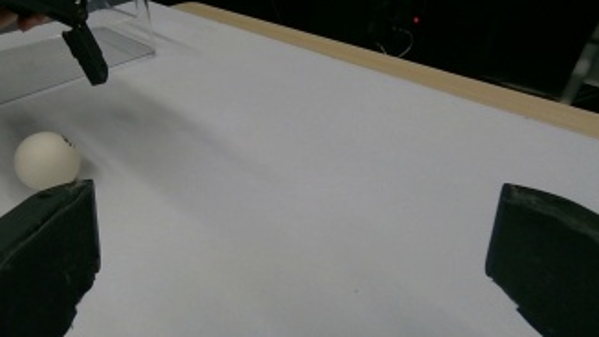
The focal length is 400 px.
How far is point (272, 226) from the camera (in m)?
0.237
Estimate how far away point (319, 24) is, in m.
1.399
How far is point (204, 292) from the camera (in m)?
0.203
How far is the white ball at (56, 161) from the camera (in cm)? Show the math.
True span ≈ 3.8 cm
Endpoints: (15, 161), (79, 161)
Span in the image = 79 − 15 = 64 px
Distance = focal length × true span / span in the image = 400 × 3.8 / 64 = 23.8 cm
